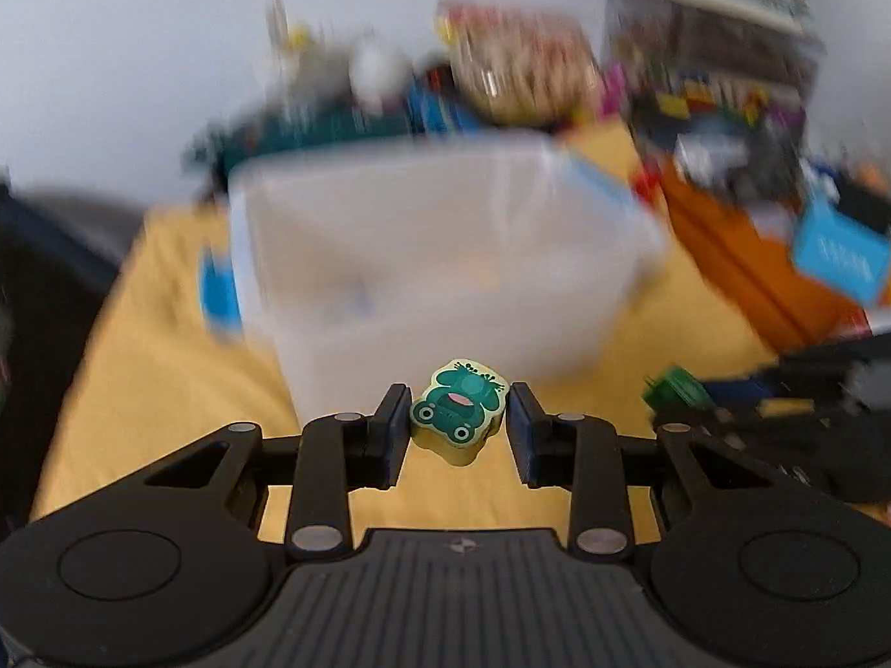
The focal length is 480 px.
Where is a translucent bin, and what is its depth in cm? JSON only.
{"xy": [433, 255], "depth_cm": 41.9}
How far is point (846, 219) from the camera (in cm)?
31.1
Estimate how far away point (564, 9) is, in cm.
68.8
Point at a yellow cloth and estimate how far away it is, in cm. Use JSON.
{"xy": [153, 364], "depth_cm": 32.2}
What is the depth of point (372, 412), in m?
0.283
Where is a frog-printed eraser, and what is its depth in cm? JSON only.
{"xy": [458, 407], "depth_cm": 13.6}
